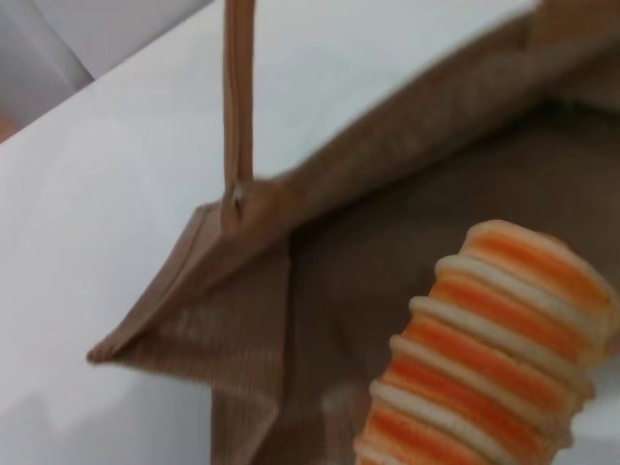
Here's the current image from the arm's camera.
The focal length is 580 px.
The z-distance from the camera to the spot at pixel x=48, y=372 is 445 mm.
In this image, the depth of the spot at pixel x=287, y=153 is roughly 524 mm.
The spot at pixel x=138, y=176 has a depth from the camera of 562 mm.
The camera is separated from the spot at pixel x=108, y=203 by 551 mm.
